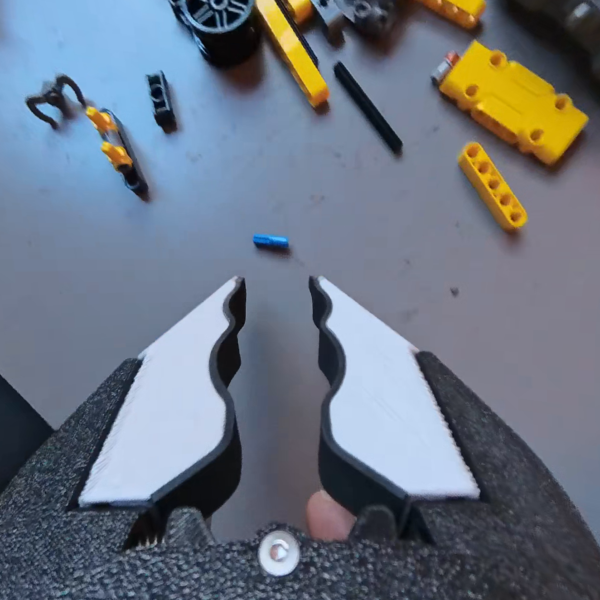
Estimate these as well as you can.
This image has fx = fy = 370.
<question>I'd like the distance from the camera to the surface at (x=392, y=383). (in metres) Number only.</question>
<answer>0.087</answer>
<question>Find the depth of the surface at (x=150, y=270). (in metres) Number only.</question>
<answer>0.167</answer>
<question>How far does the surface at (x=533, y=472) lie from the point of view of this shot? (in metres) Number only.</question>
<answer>0.068</answer>
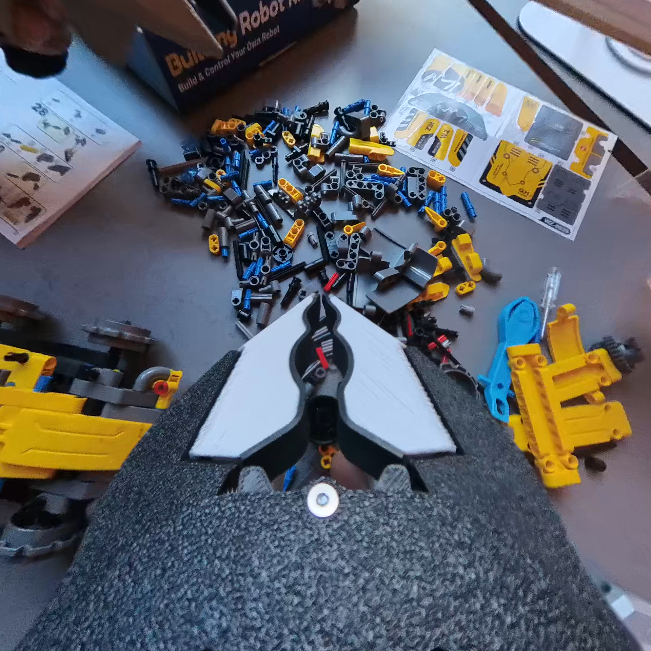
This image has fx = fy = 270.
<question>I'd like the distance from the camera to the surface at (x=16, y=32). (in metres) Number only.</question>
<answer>0.162</answer>
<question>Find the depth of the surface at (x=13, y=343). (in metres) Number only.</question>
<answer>0.167</answer>
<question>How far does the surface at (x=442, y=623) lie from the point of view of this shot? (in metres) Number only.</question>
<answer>0.038</answer>
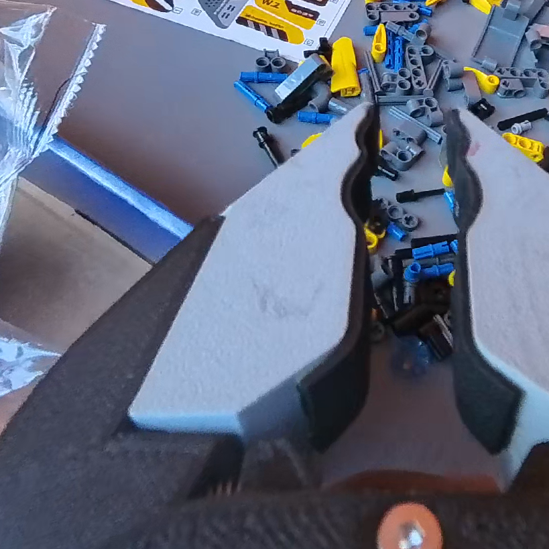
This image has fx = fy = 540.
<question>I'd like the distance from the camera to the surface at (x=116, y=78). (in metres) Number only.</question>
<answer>0.283</answer>
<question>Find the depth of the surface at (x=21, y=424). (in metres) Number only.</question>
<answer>0.077</answer>
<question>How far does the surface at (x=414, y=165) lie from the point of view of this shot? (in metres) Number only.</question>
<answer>0.253</answer>
